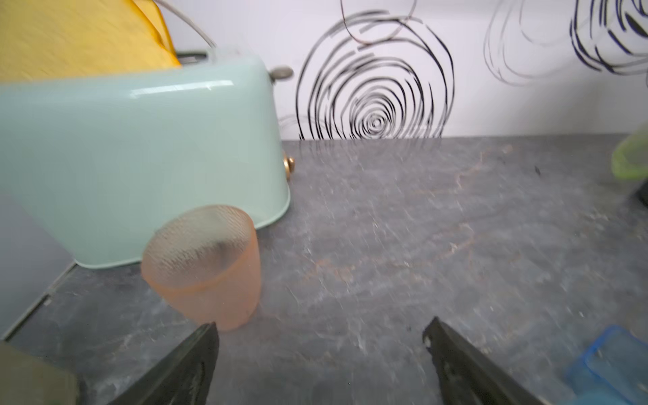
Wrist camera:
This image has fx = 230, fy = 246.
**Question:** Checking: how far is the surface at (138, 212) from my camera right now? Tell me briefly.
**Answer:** Depth: 196 mm.

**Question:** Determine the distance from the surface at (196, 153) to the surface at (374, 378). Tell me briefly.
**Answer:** Looks like 214 mm.

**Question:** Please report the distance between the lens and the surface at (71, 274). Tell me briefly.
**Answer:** It's roughly 236 mm from the lens.

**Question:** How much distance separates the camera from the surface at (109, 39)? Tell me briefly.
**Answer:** Approximately 162 mm.

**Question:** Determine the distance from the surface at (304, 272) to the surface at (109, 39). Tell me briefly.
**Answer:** Around 232 mm, point to point.

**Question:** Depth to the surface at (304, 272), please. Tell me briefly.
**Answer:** 231 mm, roughly.

